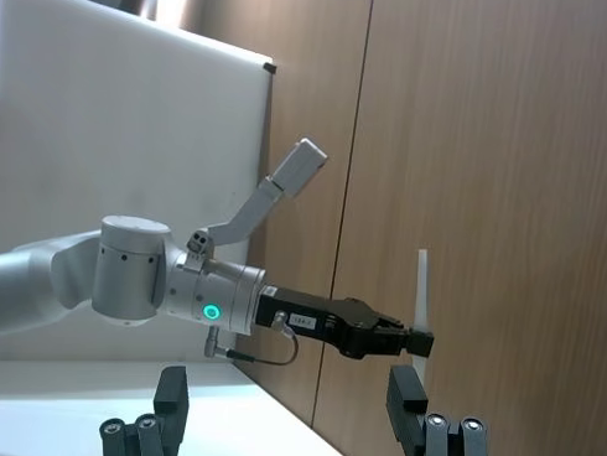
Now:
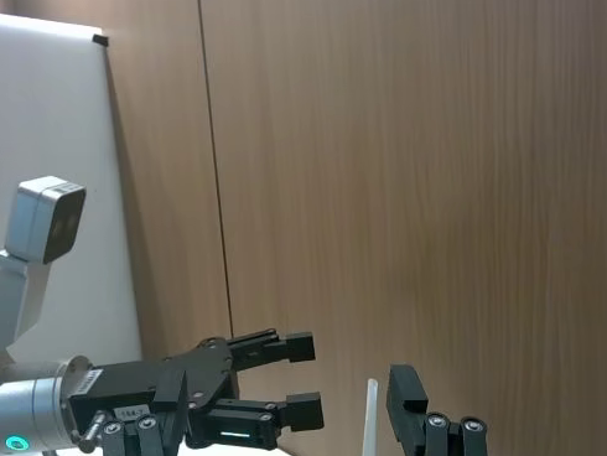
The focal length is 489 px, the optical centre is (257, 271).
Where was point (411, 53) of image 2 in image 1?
[546, 119]
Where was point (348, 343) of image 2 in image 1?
[430, 366]
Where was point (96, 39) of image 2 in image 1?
[266, 66]
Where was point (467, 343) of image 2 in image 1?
[542, 383]
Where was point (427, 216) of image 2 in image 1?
[530, 262]
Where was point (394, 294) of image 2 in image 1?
[483, 327]
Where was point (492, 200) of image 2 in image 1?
[593, 256]
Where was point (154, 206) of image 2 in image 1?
[280, 216]
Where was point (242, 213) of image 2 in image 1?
[359, 234]
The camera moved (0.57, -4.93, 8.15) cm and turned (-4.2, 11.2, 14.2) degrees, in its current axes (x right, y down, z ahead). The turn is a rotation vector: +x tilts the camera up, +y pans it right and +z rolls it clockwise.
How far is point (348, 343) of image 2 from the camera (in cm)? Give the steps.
Match in image 1: (430, 366)
Lens distortion: small
Without the rotation = (430, 366) rotated by (4.2, -11.2, -14.2) degrees = (340, 295)
Disparity in y = 295 - 343 = -48 px
Pixels from centre = 295 - 271 = 24 px
Depth = (focal length * move down - pixels from centre * move ahead) / disparity = (489 * (-4.93) - 24 * 8.15) / (-48) = (-2410.77 - 195.6) / (-48) = -2606.37 / (-48) = 54.3 cm
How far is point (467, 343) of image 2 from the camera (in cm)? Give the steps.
Match in image 1: (542, 383)
Lens distortion: small
Without the rotation = (542, 383) rotated by (4.2, -11.2, -14.2) degrees = (437, 283)
Disparity in y = 283 - 343 = -60 px
Pixels from centre = 283 - 271 = 12 px
Depth = (focal length * move down - pixels from centre * move ahead) / disparity = (489 * (-4.93) - 12 * 8.15) / (-60) = (-2410.77 - 97.8) / (-60) = -2508.57 / (-60) = 41.8 cm
